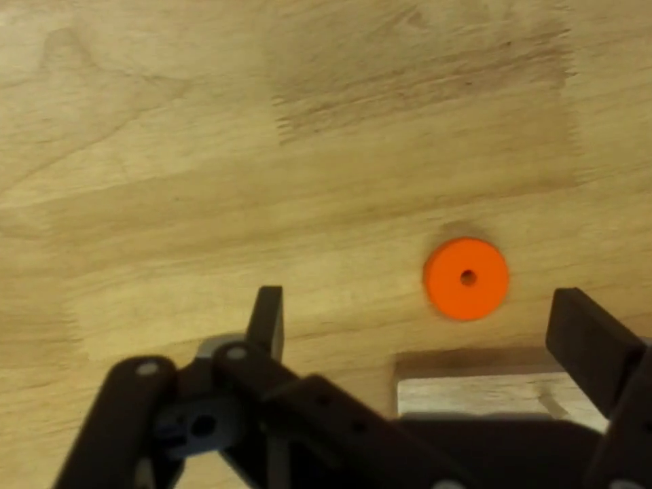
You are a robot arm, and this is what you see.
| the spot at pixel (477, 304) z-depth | 9in. |
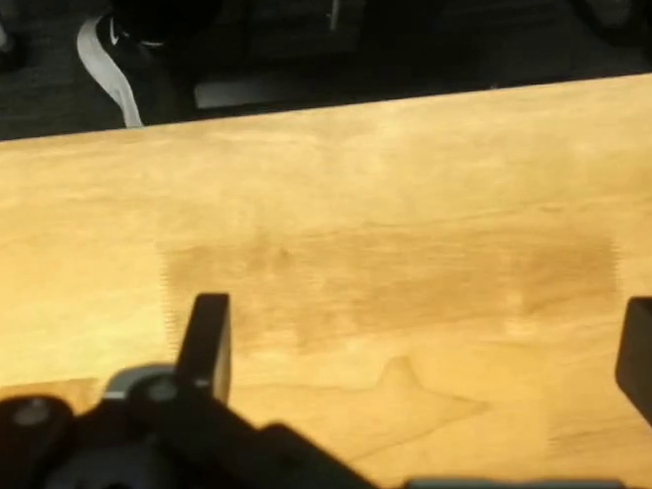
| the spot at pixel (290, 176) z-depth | 18in. |
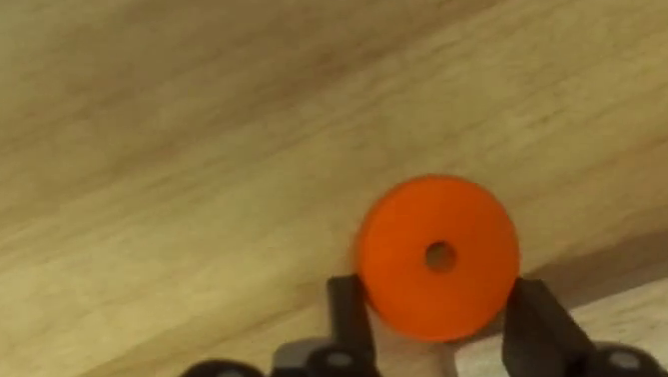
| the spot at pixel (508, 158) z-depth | 8in. |
